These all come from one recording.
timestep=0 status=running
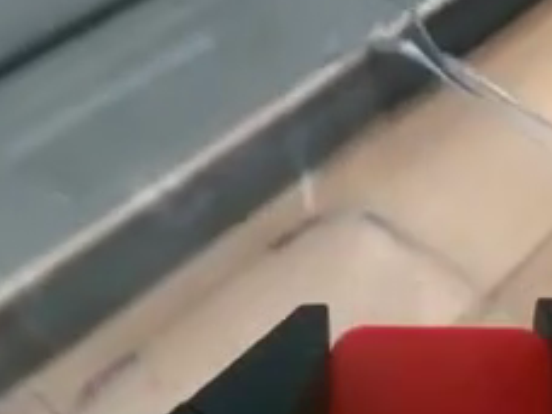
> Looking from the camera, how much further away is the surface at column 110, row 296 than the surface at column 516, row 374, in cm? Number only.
22.2
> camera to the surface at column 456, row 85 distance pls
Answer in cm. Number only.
36.3
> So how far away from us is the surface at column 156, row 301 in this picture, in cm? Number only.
30.8
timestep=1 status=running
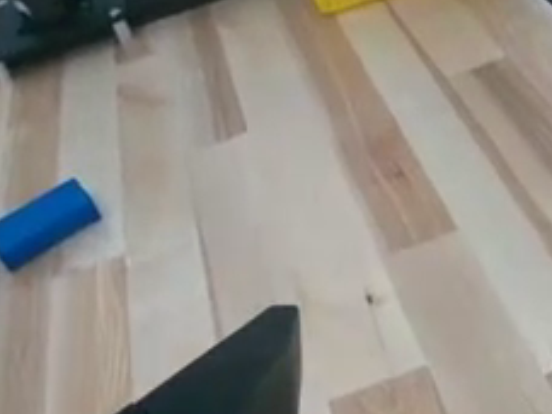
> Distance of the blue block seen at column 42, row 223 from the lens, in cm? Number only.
48.6
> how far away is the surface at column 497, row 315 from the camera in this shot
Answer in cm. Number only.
35.2
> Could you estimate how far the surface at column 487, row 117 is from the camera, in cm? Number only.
46.5
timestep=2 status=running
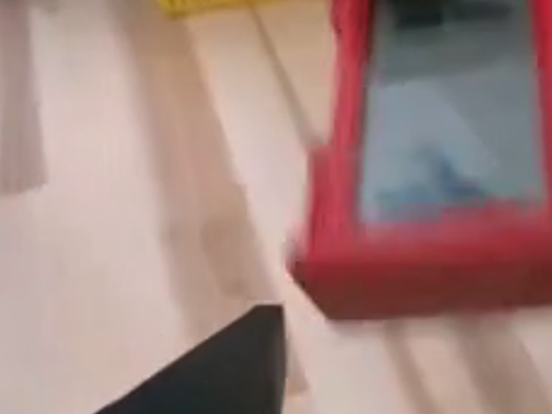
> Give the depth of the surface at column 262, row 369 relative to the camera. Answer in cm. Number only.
8.8
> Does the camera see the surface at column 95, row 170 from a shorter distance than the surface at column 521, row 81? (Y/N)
N
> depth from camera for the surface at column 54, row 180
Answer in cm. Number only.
40.7
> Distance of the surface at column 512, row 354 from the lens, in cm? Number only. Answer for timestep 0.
8.8
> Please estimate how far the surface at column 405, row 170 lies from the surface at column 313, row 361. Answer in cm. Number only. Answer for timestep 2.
23.2
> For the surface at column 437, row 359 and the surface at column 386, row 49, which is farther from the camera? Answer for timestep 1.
surface at column 386, row 49
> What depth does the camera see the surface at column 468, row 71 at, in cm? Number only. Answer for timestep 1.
50.9
